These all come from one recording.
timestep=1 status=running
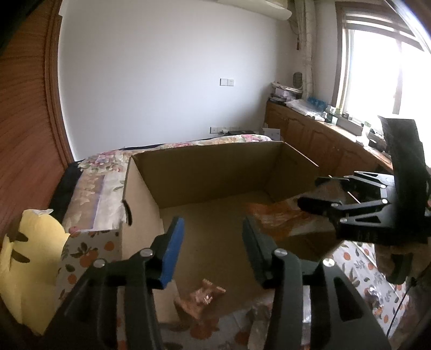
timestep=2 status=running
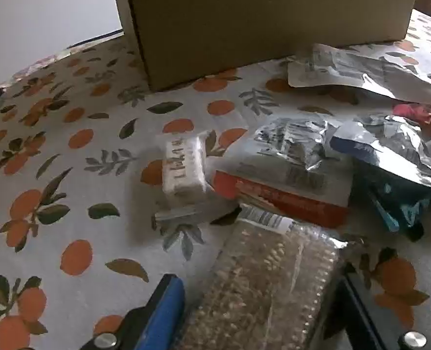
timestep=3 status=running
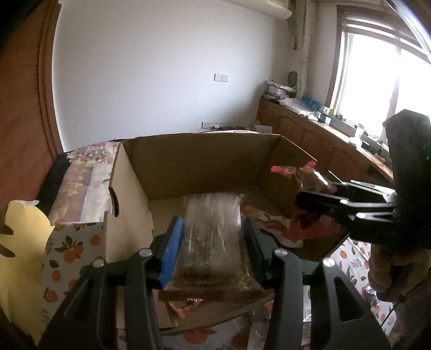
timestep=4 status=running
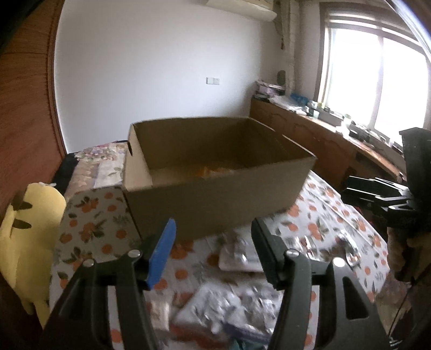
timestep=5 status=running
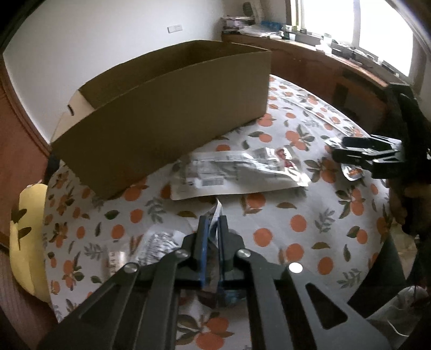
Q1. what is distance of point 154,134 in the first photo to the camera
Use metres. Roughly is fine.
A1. 1.8 m

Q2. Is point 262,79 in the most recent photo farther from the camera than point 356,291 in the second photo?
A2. yes

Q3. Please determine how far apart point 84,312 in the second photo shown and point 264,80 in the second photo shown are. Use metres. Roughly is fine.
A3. 0.2 m

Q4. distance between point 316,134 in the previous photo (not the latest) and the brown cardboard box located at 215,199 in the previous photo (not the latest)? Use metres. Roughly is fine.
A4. 1.5 m

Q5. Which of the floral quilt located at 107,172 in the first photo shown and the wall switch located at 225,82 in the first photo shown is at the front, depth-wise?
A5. the floral quilt

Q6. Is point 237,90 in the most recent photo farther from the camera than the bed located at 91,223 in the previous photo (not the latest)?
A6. no

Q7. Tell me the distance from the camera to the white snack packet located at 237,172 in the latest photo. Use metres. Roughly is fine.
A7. 0.2 m

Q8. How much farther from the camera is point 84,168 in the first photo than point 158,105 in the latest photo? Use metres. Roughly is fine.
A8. 0.6 m

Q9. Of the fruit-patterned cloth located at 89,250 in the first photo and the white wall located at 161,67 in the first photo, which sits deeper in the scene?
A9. the white wall

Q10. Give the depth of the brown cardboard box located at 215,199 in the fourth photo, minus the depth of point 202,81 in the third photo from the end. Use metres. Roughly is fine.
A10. -1.4 m

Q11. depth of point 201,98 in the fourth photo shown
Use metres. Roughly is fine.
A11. 1.9 m

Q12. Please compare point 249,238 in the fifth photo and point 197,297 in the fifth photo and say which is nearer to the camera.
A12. point 197,297 in the fifth photo

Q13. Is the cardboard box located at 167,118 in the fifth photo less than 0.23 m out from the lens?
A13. yes

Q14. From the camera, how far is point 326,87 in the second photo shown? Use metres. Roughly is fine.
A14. 0.2 m

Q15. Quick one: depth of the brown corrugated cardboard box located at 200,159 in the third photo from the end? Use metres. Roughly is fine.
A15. 0.3 m

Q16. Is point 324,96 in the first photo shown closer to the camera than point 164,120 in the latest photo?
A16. no

